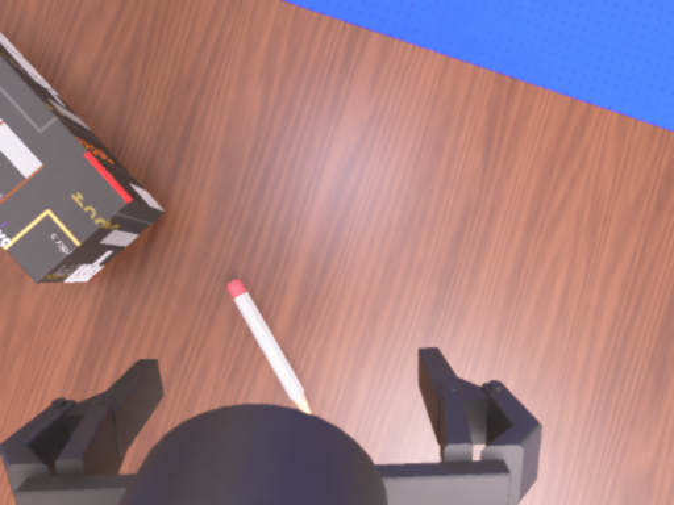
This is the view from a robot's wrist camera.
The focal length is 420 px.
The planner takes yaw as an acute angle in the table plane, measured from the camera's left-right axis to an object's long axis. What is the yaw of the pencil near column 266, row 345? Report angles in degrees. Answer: 60°
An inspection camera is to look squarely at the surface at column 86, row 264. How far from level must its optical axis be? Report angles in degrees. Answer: 0°
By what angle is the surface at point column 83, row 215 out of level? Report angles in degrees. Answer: 0°
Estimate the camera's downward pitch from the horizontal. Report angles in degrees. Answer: 87°
